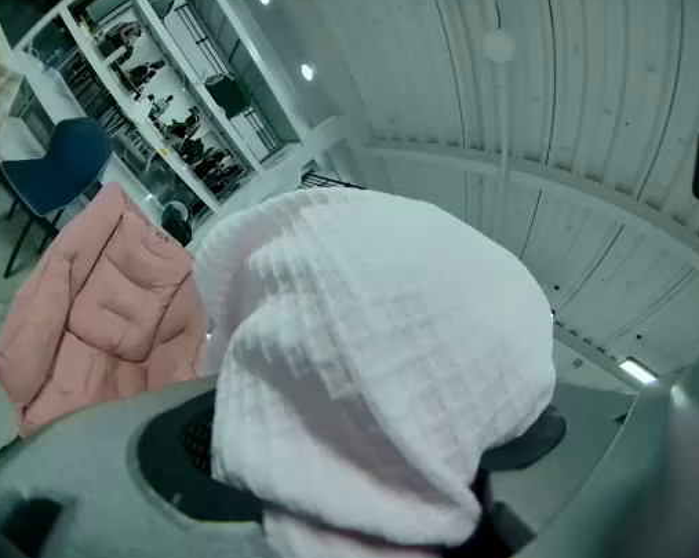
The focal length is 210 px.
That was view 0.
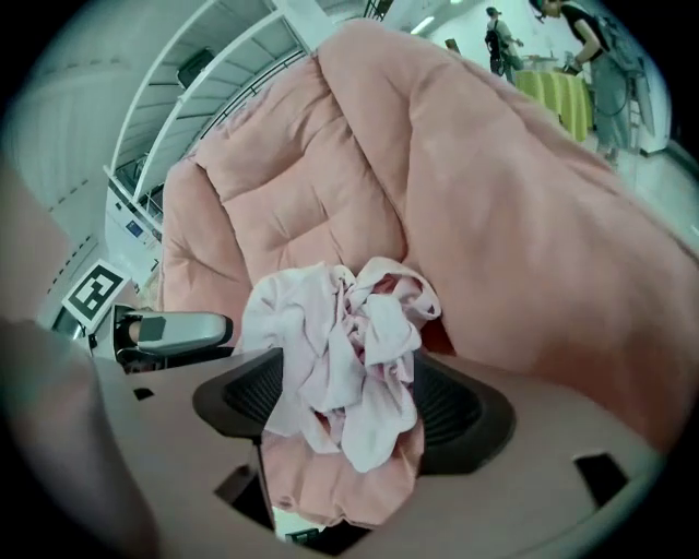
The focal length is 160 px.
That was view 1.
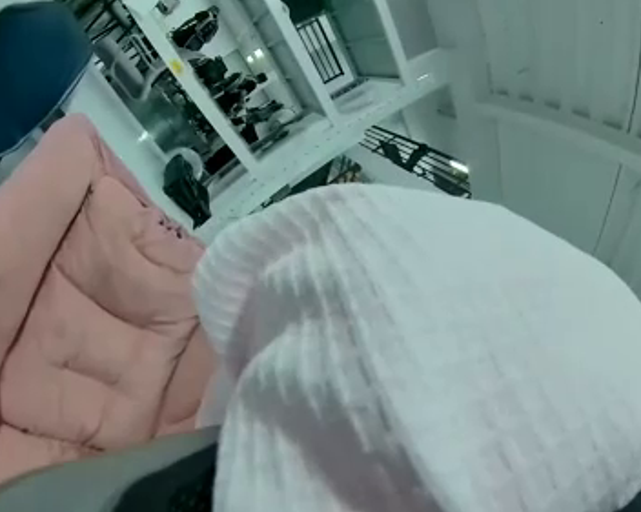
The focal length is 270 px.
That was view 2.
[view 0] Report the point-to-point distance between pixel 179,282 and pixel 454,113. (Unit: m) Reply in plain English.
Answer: Around 2.05 meters.
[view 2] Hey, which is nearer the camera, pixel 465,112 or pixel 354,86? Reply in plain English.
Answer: pixel 354,86
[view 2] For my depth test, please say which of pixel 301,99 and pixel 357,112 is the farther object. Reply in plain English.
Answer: Pixel 301,99 is further.
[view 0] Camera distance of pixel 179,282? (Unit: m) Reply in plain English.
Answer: Roughly 0.73 meters from the viewpoint.
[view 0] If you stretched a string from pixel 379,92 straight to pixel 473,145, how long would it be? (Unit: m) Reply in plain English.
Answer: The distance is about 1.03 meters.
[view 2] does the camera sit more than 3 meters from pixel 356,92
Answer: No.
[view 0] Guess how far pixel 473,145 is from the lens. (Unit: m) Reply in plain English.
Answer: 1.31 meters, roughly.
